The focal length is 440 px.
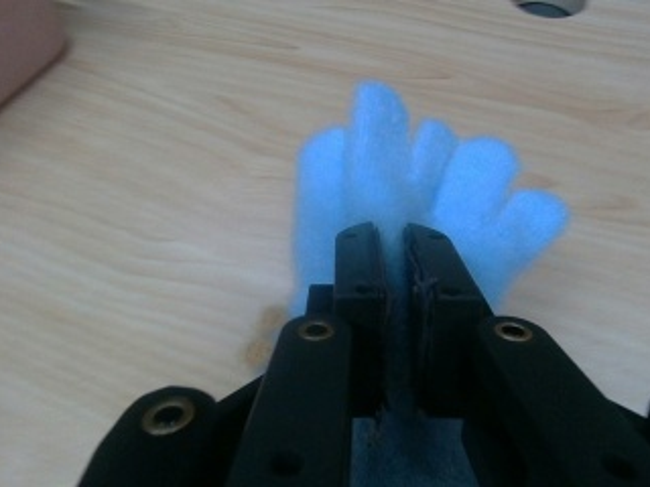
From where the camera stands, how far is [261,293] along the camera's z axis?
0.628 feet

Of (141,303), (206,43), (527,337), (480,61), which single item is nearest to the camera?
(527,337)

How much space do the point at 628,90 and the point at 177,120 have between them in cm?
25.5

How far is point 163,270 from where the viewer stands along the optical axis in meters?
0.201

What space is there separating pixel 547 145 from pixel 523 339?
0.610ft

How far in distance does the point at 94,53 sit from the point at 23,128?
2.85 inches

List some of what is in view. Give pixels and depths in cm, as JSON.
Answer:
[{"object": "fuzzy blue glove", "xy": [423, 191], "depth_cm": 14.0}]

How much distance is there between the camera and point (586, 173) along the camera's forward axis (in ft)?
0.688

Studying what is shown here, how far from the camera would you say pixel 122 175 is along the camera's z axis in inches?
9.25

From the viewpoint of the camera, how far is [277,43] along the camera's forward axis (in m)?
0.288

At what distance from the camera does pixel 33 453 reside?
0.165 meters

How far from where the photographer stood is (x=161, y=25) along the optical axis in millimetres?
309

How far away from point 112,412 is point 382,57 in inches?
9.32

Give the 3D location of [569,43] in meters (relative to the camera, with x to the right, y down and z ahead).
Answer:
(0.152, -0.124, 0.265)

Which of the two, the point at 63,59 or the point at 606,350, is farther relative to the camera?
the point at 63,59

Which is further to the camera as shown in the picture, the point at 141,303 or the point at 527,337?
the point at 141,303

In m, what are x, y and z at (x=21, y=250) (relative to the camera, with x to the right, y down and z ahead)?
(-0.144, 0.003, 0.215)

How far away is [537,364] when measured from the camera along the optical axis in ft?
0.206
